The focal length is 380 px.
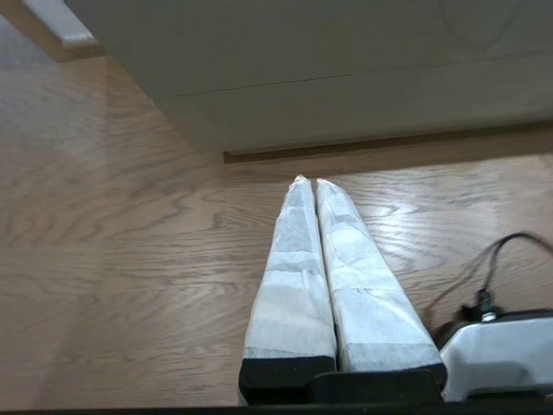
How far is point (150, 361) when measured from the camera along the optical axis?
32.97 inches

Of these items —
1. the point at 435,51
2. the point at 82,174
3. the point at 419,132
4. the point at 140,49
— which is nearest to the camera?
the point at 140,49

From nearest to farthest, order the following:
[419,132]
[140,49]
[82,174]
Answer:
1. [140,49]
2. [419,132]
3. [82,174]

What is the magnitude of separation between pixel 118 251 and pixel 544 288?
968 millimetres

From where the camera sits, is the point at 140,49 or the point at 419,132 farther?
the point at 419,132

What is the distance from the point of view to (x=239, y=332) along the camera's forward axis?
2.665 ft

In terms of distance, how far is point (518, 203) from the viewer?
2.742 ft

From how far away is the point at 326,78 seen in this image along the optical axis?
22.26 inches

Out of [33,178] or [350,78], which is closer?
[350,78]

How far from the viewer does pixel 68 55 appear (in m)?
1.02

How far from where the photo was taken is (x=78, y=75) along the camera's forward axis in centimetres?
101.9

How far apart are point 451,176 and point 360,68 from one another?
0.45 m

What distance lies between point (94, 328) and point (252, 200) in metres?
0.47

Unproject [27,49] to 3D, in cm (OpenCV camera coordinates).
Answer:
(-70.1, -44.6, 105.5)

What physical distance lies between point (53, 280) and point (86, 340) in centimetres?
16.9

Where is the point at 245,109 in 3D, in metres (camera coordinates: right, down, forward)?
(-0.052, -0.168, 0.644)

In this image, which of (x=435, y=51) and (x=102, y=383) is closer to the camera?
(x=435, y=51)

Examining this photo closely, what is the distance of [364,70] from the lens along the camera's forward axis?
55.3 centimetres

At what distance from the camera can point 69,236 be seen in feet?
3.01

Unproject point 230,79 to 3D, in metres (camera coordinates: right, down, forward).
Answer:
(-0.066, -0.187, 0.549)

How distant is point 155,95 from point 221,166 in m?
0.36

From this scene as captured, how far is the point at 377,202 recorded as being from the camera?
868mm

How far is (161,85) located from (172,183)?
40.5 cm
